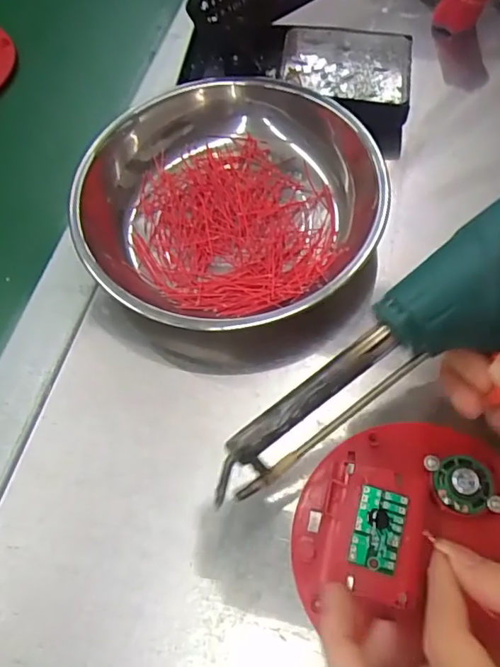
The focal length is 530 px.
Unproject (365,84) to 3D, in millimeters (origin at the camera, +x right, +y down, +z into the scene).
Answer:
(84, -183, 391)

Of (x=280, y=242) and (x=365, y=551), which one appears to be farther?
(x=280, y=242)

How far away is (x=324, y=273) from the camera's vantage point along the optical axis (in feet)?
1.085

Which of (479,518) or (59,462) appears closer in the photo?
(479,518)

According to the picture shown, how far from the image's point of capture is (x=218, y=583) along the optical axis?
0.264 meters

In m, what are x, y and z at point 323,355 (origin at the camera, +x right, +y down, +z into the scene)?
(0.047, 0.014, 0.341)

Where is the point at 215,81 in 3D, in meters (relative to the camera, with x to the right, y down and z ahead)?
(-0.024, -0.174, 0.367)

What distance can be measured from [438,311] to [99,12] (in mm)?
1055

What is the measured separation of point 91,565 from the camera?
0.267 meters

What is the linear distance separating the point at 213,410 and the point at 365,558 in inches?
4.32

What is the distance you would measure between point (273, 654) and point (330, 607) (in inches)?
1.85

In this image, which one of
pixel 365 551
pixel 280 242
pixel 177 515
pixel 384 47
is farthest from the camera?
pixel 384 47

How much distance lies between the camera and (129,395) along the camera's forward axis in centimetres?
30.9

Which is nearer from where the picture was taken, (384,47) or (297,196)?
(297,196)

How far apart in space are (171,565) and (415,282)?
0.593 feet

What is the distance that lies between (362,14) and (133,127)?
244 millimetres

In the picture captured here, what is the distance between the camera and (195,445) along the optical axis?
0.961 ft

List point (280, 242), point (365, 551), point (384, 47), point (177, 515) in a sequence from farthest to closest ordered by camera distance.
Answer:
point (384, 47)
point (280, 242)
point (177, 515)
point (365, 551)

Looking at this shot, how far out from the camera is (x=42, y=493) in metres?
0.285

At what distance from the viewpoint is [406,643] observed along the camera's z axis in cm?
22.5

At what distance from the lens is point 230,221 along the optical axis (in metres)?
0.348

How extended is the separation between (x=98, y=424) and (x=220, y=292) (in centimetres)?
10.7

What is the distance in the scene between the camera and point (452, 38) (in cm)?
42.7
